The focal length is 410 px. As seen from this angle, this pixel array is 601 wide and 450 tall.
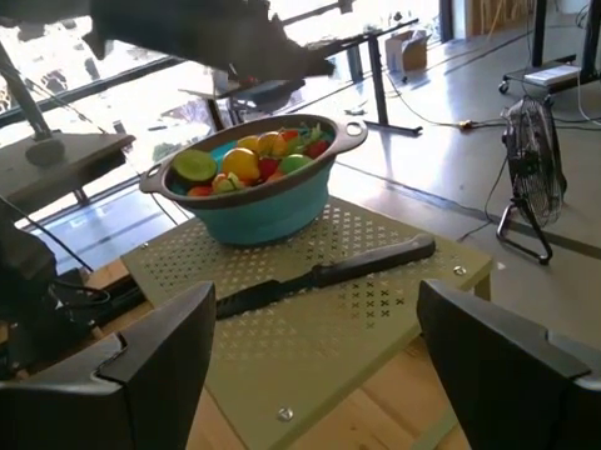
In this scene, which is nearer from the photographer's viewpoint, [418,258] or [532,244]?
[418,258]

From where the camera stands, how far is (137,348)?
0.07 meters

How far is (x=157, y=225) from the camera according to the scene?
2.74 m

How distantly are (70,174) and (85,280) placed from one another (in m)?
0.31

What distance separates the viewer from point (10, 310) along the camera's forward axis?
54.1 cm

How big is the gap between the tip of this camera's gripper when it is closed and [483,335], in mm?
42

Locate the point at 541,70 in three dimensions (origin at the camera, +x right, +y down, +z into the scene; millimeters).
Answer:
(1822, -1171, 3116)

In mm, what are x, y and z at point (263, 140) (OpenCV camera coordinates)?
(-39, -88, 422)

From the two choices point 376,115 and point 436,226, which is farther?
point 376,115

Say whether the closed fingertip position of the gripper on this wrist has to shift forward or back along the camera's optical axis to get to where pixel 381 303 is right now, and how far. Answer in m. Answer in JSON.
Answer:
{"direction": "forward", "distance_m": 0.199}

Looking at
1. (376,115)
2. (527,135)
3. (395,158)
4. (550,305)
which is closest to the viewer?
(550,305)

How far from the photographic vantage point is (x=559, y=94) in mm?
3025

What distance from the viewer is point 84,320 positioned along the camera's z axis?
0.59m

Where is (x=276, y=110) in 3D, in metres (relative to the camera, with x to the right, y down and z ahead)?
(-0.191, -0.886, 3.138)

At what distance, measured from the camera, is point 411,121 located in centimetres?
325.1

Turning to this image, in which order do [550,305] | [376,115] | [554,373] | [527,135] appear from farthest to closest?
[376,115] > [527,135] > [550,305] > [554,373]

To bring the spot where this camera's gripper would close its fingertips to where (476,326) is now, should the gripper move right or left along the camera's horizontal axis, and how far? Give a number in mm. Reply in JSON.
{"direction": "right", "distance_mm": 28}

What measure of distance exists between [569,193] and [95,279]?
2.17 meters

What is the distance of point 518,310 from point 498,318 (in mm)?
1653

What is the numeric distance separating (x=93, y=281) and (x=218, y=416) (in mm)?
418

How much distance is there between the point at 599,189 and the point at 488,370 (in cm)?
241.0

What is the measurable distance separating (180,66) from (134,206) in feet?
4.31

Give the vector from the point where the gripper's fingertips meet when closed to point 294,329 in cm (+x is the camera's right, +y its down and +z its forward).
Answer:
(-1.1, 6.0, 19.7)

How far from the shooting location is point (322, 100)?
3888 mm

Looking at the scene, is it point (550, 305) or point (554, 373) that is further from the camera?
point (550, 305)

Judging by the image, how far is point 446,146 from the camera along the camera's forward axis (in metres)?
2.77

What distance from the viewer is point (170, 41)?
336 mm
